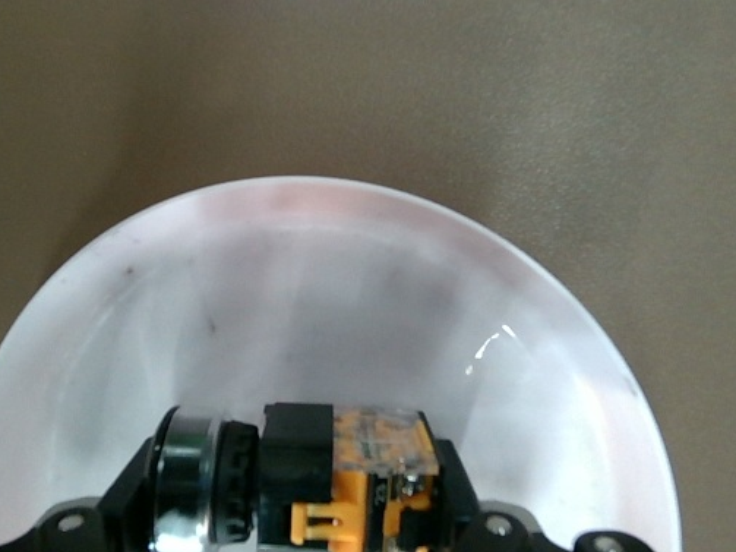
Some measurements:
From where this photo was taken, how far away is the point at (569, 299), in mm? About 139 millimeters
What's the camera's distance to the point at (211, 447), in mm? About 130 millimeters
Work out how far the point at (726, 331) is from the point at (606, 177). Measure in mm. About 51 millimeters
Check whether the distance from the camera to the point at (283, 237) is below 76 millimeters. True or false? False
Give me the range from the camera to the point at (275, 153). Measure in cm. About 15.6 centimeters
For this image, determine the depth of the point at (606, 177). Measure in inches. About 5.9 inches
